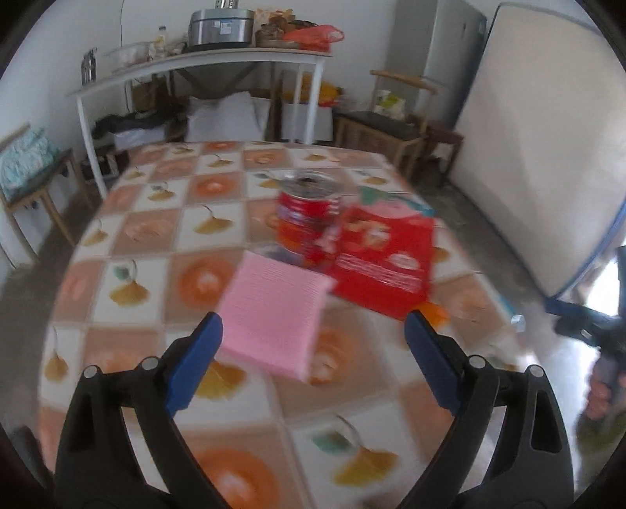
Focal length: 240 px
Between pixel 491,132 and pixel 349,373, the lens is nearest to pixel 349,373.
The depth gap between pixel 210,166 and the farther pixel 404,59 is 1.056 m.
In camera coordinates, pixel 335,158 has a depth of 0.498 m.
